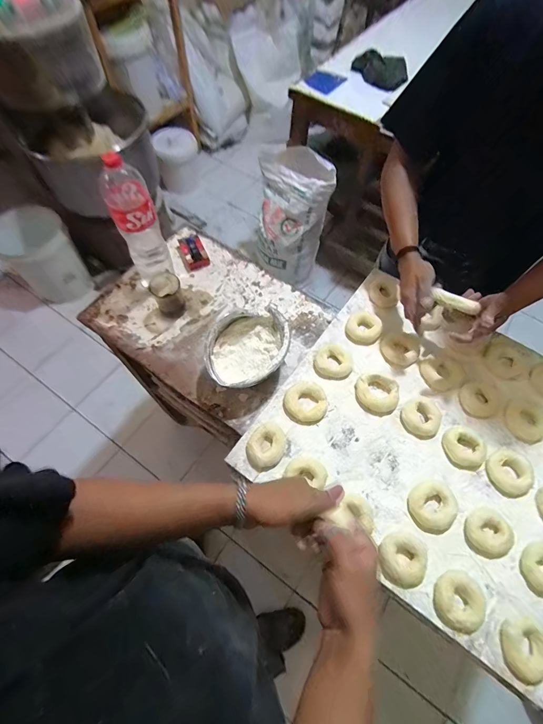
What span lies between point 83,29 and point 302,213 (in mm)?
1004

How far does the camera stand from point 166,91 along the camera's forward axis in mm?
2189

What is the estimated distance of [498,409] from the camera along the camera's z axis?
66.1 cm

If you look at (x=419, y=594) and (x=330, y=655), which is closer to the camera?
(x=330, y=655)

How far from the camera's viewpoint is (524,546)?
547 mm

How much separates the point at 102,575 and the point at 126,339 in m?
0.55

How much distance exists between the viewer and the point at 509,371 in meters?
0.70

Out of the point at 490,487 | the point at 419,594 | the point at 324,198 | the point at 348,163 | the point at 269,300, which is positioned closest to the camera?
the point at 419,594

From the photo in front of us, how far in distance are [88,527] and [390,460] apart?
1.601ft

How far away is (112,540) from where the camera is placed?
37.3cm

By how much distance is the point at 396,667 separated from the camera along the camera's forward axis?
1188 mm

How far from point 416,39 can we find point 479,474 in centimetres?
199.5

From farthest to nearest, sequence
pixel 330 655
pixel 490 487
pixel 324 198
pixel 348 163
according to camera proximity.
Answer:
pixel 348 163 > pixel 324 198 > pixel 490 487 > pixel 330 655

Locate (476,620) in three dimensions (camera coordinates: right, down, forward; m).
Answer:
(0.306, 0.386, 0.495)

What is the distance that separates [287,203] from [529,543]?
146.7cm

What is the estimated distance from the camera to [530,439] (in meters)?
0.64

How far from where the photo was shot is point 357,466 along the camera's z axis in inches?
23.82

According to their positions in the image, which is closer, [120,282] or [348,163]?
[120,282]

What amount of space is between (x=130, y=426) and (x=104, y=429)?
9.67 inches

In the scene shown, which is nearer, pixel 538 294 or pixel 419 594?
pixel 419 594

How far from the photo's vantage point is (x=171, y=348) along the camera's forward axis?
79.3cm

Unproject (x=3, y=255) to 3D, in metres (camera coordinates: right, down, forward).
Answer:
(-1.333, -0.527, 1.648)

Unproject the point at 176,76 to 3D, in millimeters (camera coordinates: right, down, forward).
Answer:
(-626, -1870, 2172)
